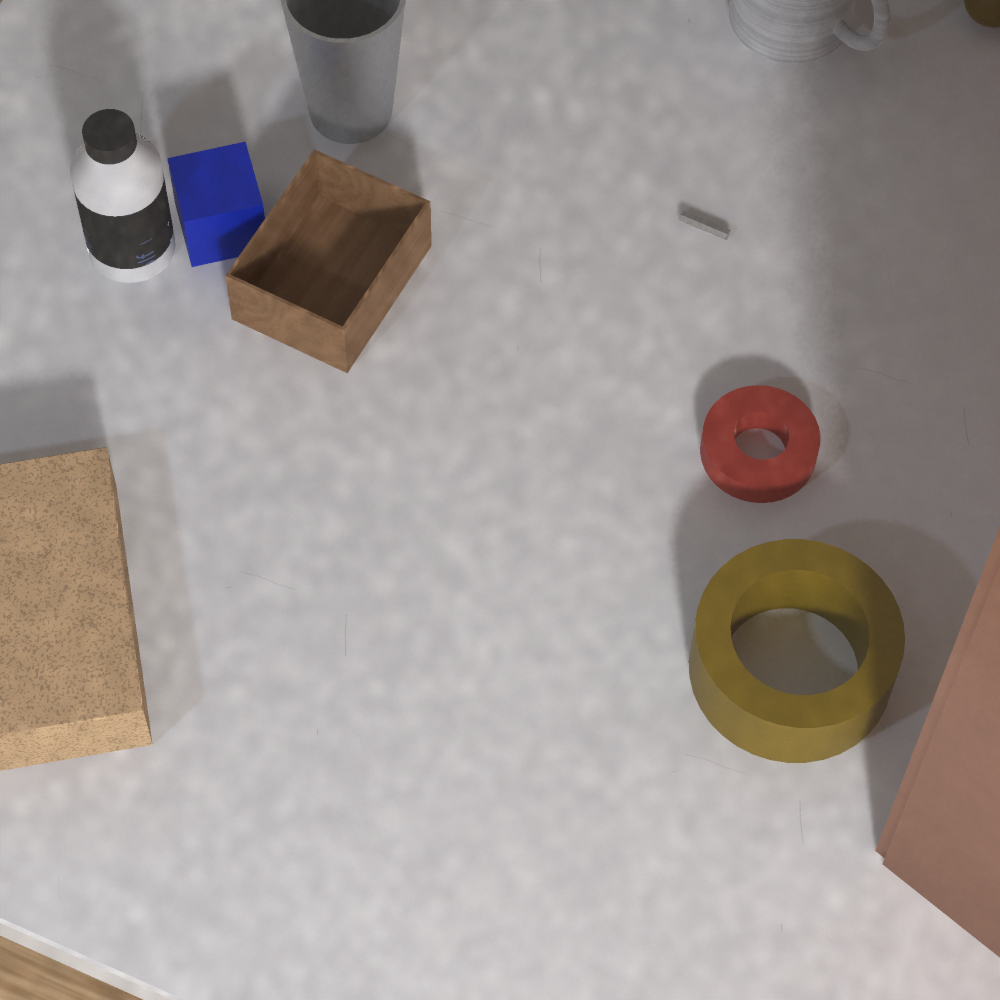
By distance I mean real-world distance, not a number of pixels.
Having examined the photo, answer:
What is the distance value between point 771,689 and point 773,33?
0.467 metres

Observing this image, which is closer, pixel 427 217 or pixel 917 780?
pixel 917 780

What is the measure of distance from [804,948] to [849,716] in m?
0.126

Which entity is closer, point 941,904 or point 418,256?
point 941,904

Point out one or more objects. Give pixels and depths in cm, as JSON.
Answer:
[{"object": "bottle", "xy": [122, 199], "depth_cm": 149.7}]

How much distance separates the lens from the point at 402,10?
5.021 ft

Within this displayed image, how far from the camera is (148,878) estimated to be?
138.6 cm

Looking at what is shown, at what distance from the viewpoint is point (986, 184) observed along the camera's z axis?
1.612m

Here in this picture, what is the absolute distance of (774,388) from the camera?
1.516 m

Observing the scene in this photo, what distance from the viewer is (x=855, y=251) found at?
1.586m

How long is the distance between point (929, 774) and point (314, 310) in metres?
0.498

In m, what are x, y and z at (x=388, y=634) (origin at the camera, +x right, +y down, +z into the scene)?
(-0.063, 0.076, 1.457)

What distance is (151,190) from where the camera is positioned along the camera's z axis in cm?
150.4

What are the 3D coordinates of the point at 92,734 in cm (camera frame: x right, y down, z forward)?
(-22.1, 12.7, 139.6)

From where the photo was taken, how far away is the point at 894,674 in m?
1.396

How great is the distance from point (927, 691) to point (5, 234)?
62.3 cm

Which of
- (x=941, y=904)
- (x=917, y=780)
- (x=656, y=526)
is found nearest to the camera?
(x=917, y=780)

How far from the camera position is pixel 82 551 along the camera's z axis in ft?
4.688
